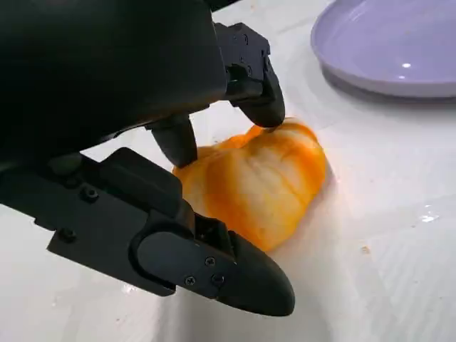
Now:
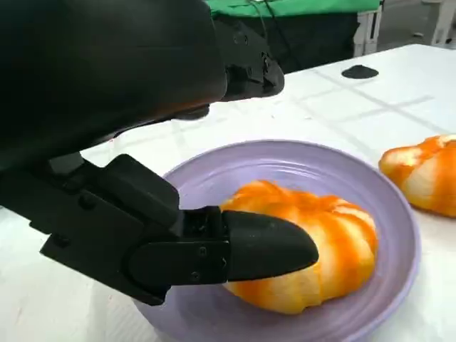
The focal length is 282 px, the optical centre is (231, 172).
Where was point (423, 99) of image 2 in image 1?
out of view
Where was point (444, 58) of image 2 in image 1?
out of view
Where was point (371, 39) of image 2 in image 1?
out of view
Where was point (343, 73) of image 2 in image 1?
out of view
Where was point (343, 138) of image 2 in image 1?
out of view
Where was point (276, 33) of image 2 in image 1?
out of view
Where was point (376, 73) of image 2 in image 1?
out of view
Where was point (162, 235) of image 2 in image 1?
on the gripper
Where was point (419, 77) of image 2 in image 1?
out of view
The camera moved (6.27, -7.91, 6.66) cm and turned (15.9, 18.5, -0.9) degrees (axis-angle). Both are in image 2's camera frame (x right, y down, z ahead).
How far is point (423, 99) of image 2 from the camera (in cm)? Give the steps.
In image 1: out of view, so can't triangulate
Depth by eye ≈ 36.7 cm
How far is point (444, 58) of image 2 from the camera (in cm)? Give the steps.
In image 1: out of view, so can't triangulate
Depth by eye ≈ 48.9 cm
